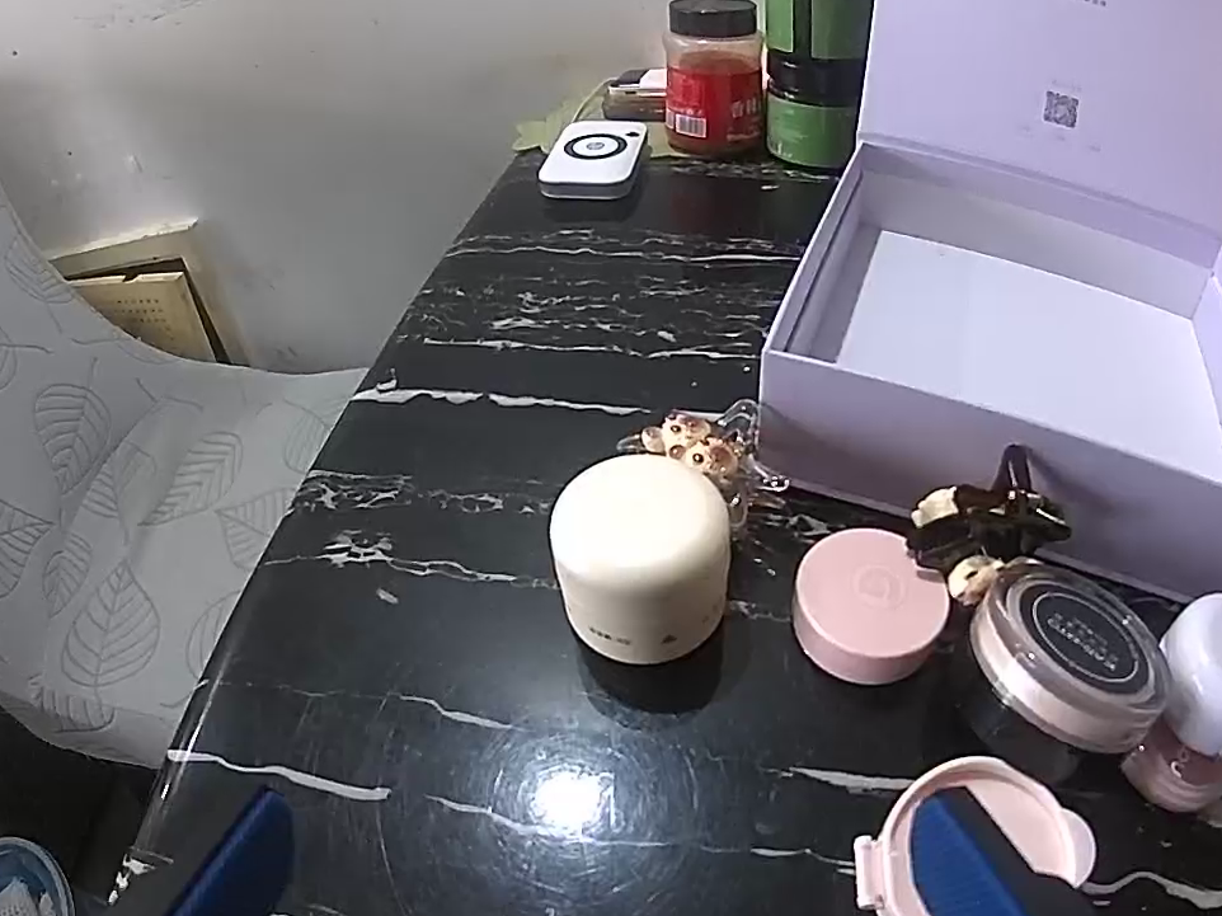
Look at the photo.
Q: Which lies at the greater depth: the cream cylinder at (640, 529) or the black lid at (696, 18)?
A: the black lid
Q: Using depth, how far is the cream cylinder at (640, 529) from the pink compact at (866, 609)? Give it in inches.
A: ~2.9 in
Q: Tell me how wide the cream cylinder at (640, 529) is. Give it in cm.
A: ~5.0 cm
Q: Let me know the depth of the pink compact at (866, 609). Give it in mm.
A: ~229 mm
